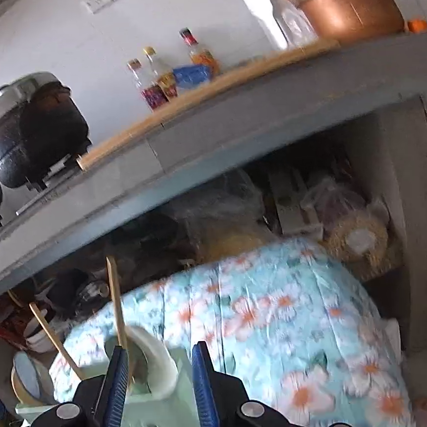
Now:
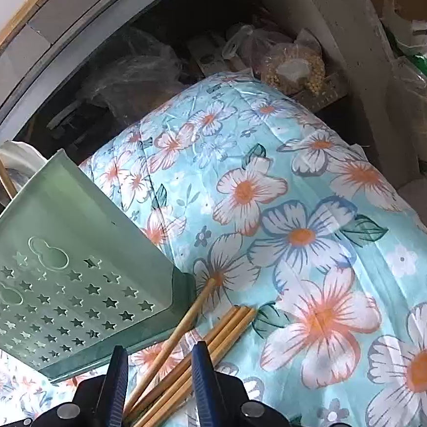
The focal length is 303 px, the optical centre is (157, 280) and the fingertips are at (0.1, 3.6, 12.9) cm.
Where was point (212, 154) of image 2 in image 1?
[282, 346]
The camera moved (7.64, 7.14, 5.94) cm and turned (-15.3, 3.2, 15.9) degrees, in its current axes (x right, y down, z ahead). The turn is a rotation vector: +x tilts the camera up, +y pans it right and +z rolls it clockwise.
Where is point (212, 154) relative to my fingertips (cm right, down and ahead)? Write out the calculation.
Match in image 1: (282, 346)
Lens distortion: too large to triangulate
Depth: about 27.5 cm
Right of the camera: about 5.4 cm
Down from the camera: about -12.3 cm
Offset = (right, down, depth) - fingertips = (5.4, -12.3, 27.5) - (0.1, 3.6, 12.9) = (5.3, -15.9, 14.6) cm
Between the fingers? no
